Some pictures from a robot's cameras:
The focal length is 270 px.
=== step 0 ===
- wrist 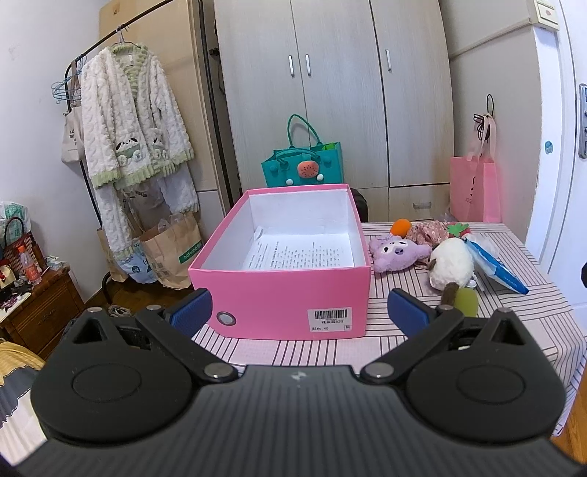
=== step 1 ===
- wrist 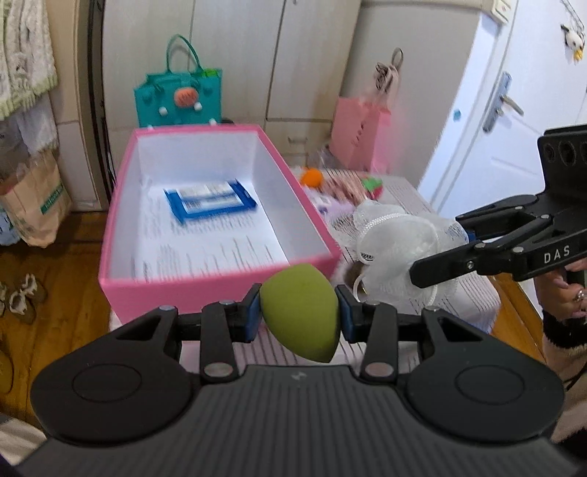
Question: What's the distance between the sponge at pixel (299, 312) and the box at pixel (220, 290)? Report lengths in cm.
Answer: 10.3 cm

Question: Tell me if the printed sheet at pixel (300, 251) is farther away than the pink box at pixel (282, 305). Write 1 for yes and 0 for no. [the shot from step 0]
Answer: 1

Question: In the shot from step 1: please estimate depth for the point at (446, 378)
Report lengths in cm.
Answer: 5.1 cm

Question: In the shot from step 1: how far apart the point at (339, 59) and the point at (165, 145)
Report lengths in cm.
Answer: 102.2 cm

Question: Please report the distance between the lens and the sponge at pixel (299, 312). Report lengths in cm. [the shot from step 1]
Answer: 12.3 cm

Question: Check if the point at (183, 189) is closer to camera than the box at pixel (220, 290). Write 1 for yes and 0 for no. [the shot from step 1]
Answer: 0

